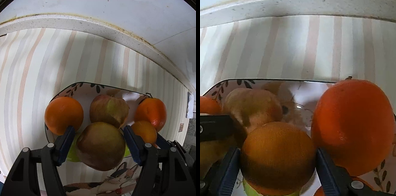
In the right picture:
> Is the dull orange near (277, 157) more than 18 millimeters wide, edge to edge? Answer in JSON.
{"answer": true}
